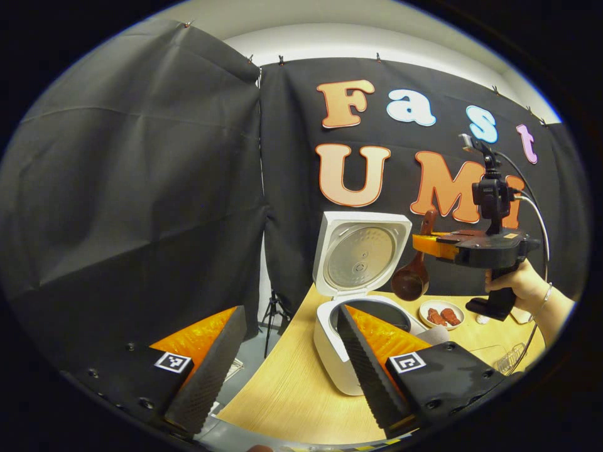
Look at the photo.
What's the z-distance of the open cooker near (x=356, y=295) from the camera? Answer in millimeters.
524 mm.
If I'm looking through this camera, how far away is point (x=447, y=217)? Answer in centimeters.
74.2 cm.
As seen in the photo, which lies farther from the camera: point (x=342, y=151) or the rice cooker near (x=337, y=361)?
Point (x=342, y=151).
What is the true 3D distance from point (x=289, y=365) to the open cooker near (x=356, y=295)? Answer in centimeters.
29.1 cm.
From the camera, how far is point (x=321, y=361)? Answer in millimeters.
433 mm.
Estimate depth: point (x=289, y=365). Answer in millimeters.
411 mm.
